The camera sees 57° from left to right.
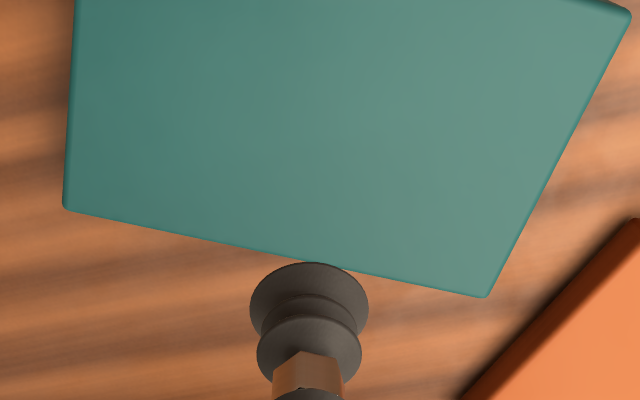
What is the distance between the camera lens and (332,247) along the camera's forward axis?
263mm

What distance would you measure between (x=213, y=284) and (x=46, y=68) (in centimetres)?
13.4

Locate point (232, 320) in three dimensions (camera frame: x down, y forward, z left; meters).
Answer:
(0.067, 0.327, 0.049)

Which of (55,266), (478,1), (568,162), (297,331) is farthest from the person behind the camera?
(55,266)

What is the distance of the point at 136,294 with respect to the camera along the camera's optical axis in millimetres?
317

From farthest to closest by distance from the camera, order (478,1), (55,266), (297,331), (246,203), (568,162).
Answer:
(55,266) → (568,162) → (246,203) → (478,1) → (297,331)

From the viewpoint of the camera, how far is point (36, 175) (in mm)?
281

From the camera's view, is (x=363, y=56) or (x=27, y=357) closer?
(x=363, y=56)

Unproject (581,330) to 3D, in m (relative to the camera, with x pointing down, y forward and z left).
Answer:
(0.069, 0.308, -0.137)

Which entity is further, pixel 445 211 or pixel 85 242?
pixel 85 242

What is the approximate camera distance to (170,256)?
0.30 meters

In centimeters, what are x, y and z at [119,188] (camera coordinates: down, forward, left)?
(-0.5, 24.7, 8.4)

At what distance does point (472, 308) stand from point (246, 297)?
12.5cm

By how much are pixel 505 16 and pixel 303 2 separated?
2.91 inches

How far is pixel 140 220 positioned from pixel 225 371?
0.13 meters

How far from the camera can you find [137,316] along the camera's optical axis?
32.5 centimetres

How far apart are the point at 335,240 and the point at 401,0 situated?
0.10 m

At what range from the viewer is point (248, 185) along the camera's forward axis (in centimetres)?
24.7

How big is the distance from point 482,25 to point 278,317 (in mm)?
151

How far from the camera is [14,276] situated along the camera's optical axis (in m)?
0.31

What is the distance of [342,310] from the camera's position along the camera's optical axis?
113 millimetres

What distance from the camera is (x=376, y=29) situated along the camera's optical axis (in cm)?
21.6

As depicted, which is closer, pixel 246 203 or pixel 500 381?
pixel 246 203
